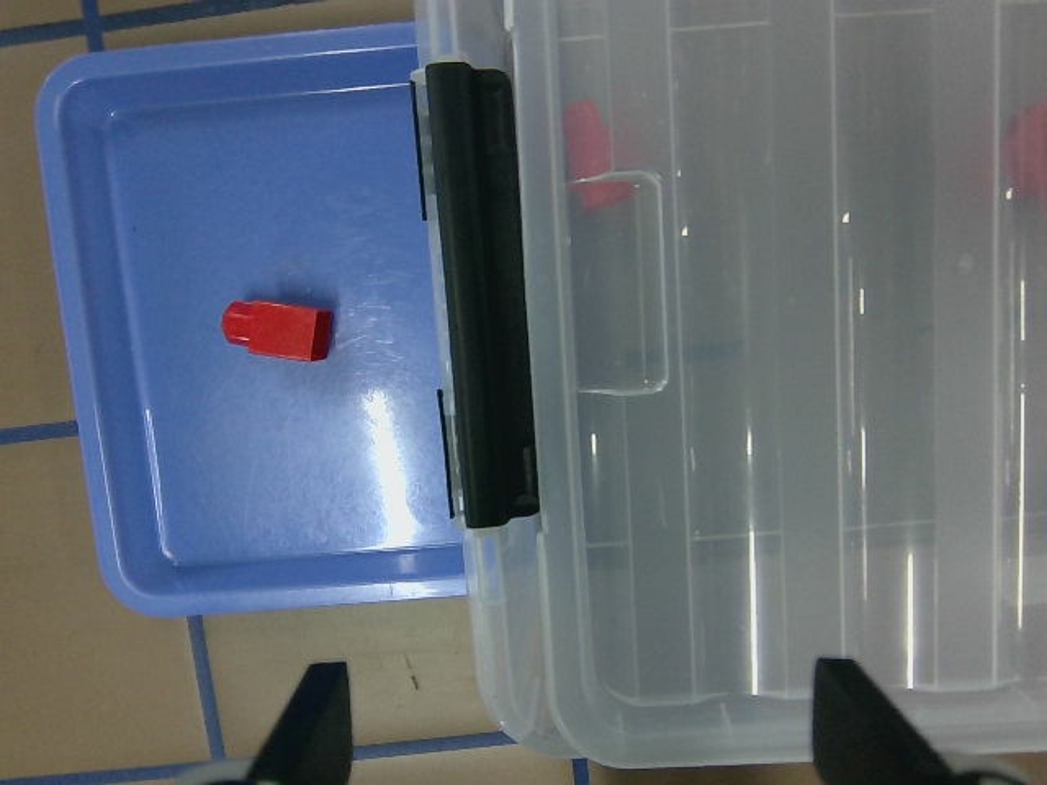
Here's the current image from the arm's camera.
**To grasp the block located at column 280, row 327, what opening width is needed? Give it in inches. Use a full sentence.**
To grasp the block located at column 280, row 327, the gripper must open about 1.3 in.

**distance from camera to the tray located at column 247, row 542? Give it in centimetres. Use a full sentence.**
The tray located at column 247, row 542 sits 47.7 cm from the camera.

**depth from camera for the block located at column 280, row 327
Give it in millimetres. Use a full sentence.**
The estimated depth of the block located at column 280, row 327 from the camera is 434 mm.

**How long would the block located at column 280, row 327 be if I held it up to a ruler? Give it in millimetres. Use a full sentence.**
At its longest, the block located at column 280, row 327 measures roughly 62 mm.

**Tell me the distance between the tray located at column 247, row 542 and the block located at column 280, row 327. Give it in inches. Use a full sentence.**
The real-world distance between the tray located at column 247, row 542 and the block located at column 280, row 327 is approximately 5.6 in.

